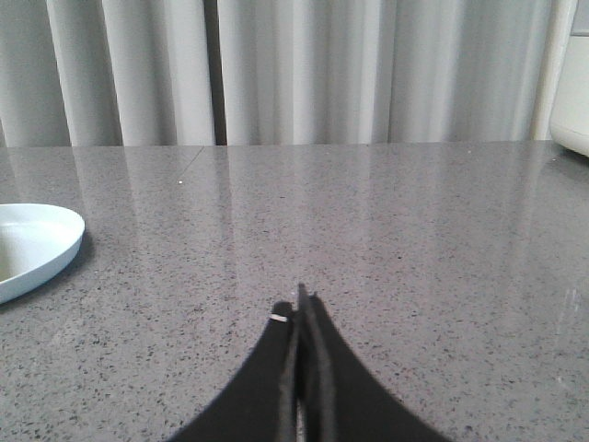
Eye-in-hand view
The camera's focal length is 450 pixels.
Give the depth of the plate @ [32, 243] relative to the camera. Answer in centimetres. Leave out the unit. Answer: 40.2
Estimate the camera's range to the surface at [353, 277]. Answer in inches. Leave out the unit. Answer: 13.5
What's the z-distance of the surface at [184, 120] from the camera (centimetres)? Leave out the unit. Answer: 75.4
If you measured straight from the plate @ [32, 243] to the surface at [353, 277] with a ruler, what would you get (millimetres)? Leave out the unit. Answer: 282
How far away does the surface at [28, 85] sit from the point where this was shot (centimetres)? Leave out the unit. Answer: 73.8
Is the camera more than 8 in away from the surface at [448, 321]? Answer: Yes
